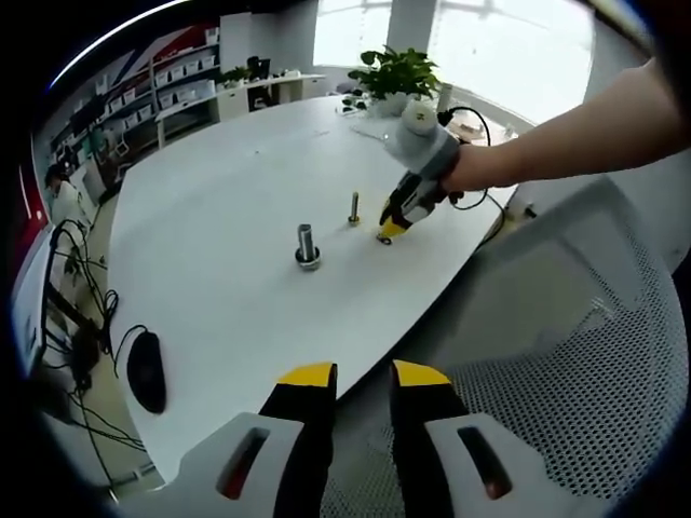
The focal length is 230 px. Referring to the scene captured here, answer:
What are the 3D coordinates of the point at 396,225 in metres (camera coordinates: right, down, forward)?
(0.052, -0.053, 0.317)

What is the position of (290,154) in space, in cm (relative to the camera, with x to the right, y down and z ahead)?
(-18.4, -28.7, 54.2)

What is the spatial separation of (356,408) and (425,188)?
267 millimetres

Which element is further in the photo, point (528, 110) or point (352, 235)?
point (528, 110)

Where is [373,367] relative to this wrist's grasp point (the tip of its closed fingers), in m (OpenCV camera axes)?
(0.017, 0.068, 0.114)

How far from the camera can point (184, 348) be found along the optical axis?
0.22 m

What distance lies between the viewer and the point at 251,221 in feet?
1.21

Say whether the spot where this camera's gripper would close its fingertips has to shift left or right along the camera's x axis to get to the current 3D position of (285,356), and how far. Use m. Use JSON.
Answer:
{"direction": "left", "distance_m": 0.082}

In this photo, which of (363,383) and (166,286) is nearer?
(363,383)

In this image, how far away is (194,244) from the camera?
32.3 cm

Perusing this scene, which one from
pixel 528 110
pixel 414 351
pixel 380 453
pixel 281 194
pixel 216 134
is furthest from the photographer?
pixel 528 110

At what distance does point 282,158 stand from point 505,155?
517 mm

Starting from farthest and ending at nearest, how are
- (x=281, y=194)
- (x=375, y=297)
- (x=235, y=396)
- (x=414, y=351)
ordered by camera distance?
(x=281, y=194)
(x=375, y=297)
(x=414, y=351)
(x=235, y=396)

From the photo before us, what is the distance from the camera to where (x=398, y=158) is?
0.24 metres

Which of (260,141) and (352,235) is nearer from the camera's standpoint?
(352,235)

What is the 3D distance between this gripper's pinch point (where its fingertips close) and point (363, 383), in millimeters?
137

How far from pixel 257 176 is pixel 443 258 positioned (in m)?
0.43

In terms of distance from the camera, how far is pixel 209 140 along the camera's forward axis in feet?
2.12

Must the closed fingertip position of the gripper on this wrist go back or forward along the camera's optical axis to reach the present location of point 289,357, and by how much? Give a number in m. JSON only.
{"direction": "forward", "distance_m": 0.110}

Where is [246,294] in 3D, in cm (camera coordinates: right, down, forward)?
(-15.2, 4.3, 27.9)

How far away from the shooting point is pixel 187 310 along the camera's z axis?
0.25 metres

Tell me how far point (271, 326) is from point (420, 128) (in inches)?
10.89

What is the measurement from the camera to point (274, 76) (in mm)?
2608

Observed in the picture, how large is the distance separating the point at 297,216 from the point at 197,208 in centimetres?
23.8

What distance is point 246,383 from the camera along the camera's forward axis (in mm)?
207

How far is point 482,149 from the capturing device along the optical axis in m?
0.21

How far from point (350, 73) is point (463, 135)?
23.63 inches
